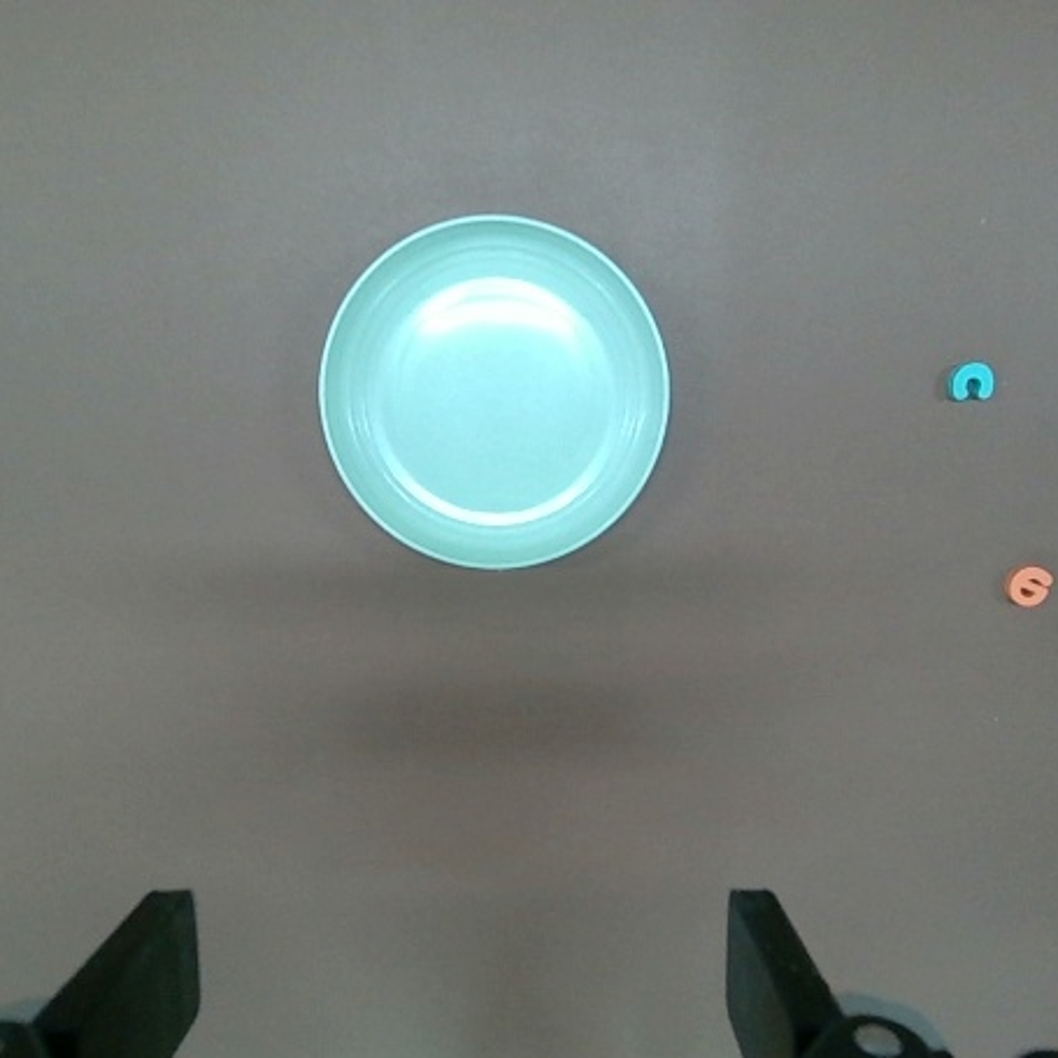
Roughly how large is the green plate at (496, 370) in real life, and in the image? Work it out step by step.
Actual span ≈ 19.6 cm
Edge pixels: (494, 217), (494, 568)
Apparent span = 568 - 217 = 351 px
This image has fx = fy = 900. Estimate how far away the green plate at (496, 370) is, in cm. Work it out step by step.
Distance from the camera = focal length × actual span / apparent span = 900 × 19.6 / 351 = 50.3 cm
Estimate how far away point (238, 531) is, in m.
0.549
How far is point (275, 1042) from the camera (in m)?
0.626
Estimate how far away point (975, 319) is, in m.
0.529
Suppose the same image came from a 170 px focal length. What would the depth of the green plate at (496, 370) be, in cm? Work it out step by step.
Distance from the camera = focal length × actual span / apparent span = 170 × 19.6 / 351 = 9.5 cm
